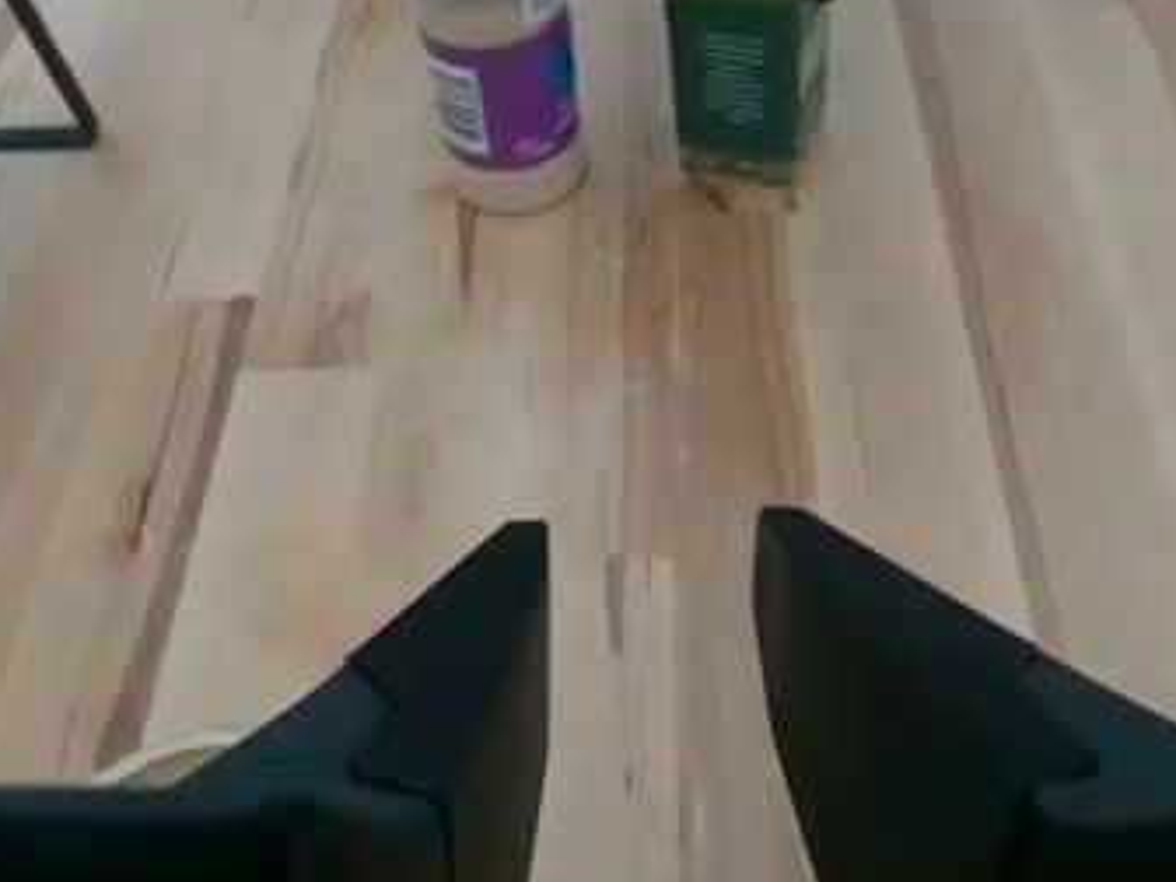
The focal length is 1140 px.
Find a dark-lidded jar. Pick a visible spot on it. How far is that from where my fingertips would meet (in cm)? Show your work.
Where the fingertips would meet: pixel (653, 579), depth ≈ 11.0 cm
Dark-lidded jar: pixel (484, 26), depth ≈ 32.6 cm
Ahead = object depth - fingertip depth = 32.6 - 11.0 = 21.6 cm
Right of the fingertips ≈ -2.9 cm
Down from the fingertips ≈ -12.1 cm
Distance = sqrt(ahead^2 + right^2 + down^2) = sqrt(21.6^2 + (-2.9)^2 + (-12.1)^2) = 24.9 cm
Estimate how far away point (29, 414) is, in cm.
35.5
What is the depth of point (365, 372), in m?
0.351
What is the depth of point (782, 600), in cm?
9.5
